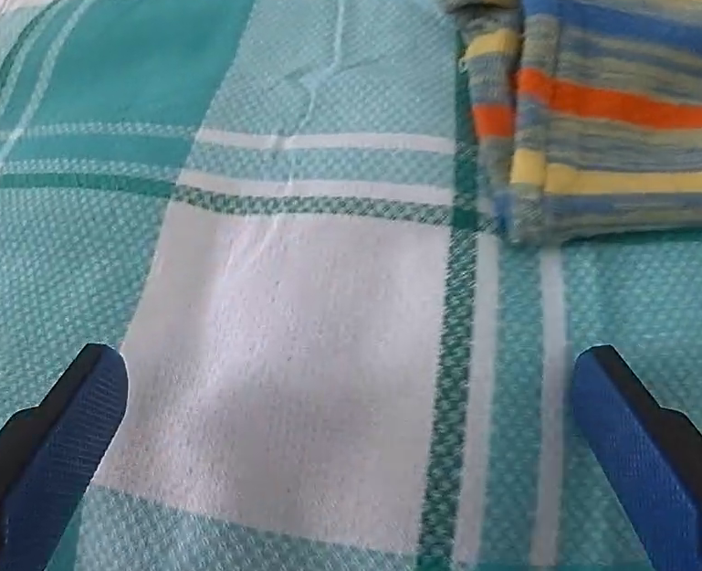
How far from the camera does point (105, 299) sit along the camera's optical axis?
0.14 metres

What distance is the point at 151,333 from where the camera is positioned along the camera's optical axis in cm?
13.7

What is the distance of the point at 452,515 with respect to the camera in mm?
111

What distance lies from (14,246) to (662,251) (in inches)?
7.29

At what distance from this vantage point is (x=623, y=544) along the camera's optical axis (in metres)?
0.10

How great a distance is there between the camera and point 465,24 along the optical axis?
0.541 ft

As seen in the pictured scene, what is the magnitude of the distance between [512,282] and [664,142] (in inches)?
2.52

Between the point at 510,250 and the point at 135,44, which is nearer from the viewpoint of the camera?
the point at 510,250

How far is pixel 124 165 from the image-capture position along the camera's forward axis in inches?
6.31

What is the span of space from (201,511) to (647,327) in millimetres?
112

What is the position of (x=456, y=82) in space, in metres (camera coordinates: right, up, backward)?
(0.032, 0.060, -0.159)

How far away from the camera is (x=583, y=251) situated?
134 mm

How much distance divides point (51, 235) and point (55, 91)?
0.06m

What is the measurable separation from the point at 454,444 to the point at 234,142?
105 mm

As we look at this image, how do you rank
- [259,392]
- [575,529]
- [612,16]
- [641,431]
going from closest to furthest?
[641,431]
[575,529]
[259,392]
[612,16]

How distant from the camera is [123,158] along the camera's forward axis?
162 mm

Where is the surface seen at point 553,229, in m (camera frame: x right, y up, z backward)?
(0.050, 0.013, -0.133)

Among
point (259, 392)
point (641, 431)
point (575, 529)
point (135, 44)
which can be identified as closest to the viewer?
point (641, 431)

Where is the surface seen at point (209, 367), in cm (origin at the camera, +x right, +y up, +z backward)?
(-3.4, -2.0, -13.2)

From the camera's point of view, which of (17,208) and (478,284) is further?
(17,208)

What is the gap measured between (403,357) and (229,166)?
0.07 meters

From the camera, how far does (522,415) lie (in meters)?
0.12
